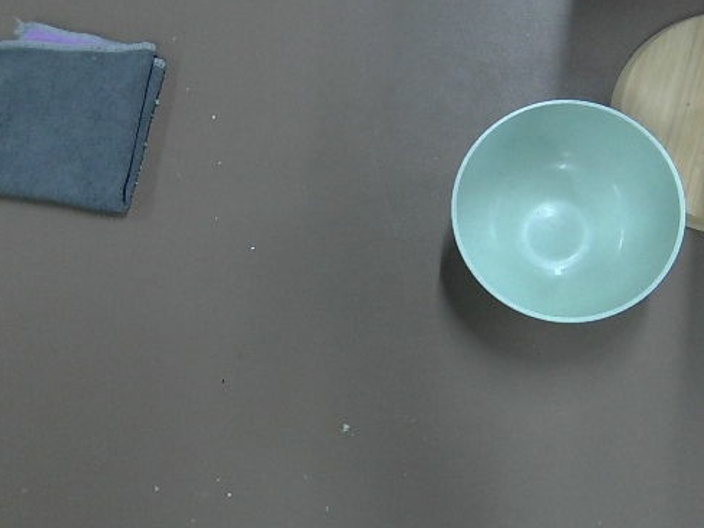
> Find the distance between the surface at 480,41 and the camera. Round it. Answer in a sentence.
The estimated depth of the surface at 480,41 from the camera is 0.47 meters.
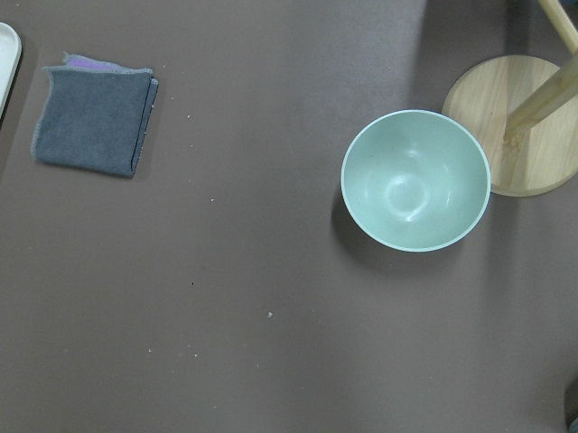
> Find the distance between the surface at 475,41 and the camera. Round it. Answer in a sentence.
The estimated depth of the surface at 475,41 from the camera is 0.46 meters.
